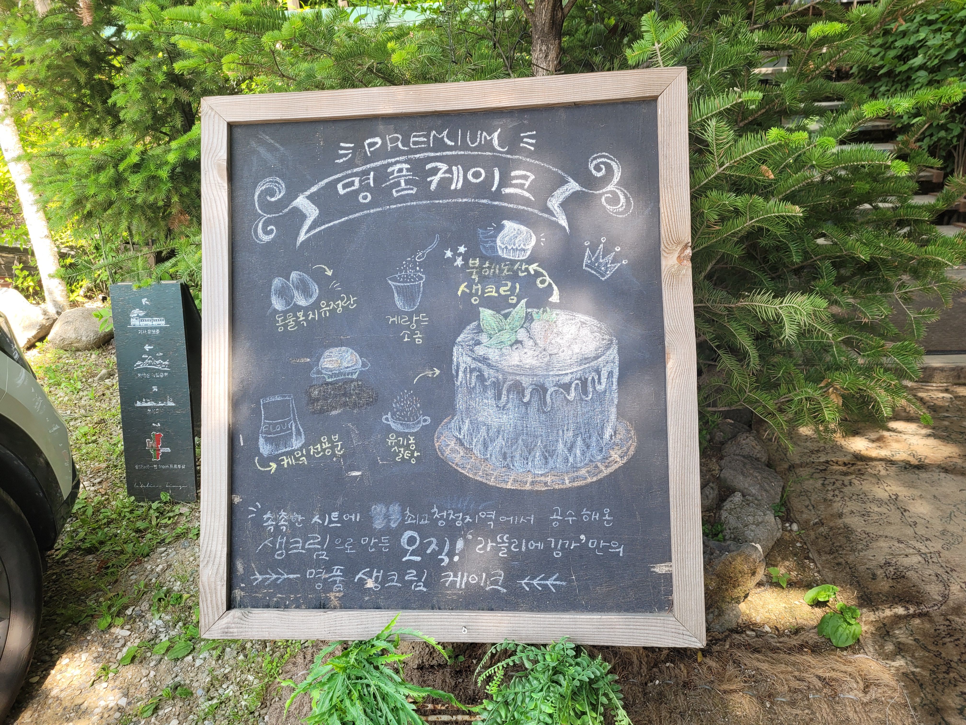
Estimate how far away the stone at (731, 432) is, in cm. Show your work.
Edge pixels: (711, 443), (746, 425)
Real size ≈ 15.6 cm
Size in the image = sqrt((746 - 711)^2 + (443 - 425)^2) = 39 px
Focal length ≈ 720 px
Distance = focal length * real size / size in the image = 720 * 15.6 / 39 = 288.0 cm
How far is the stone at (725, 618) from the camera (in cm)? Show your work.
Edge pixels: (705, 615), (740, 615)
Real size ≈ 9.8 cm
Size in the image = 740 - 705 = 35 px
Distance = focal length * real size / size in the image = 720 * 9.8 / 35 = 201.6 cm
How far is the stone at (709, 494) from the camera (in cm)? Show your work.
Edge pixels: (710, 481), (711, 511)
Real size ≈ 10.0 cm
Size in the image = sqrt((711 - 710)^2 + (511 - 481)^2) = 30 px
Distance = focal length * real size / size in the image = 720 * 10.0 / 30 = 240.0 cm
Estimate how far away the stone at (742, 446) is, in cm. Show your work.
Edge pixels: (722, 447), (768, 456)
Real size ≈ 17.9 cm
Size in the image = sqrt((768 - 722)^2 + (456 - 447)^2) = 47 px
Distance = focal length * real size / size in the image = 720 * 17.9 / 47 = 274.2 cm
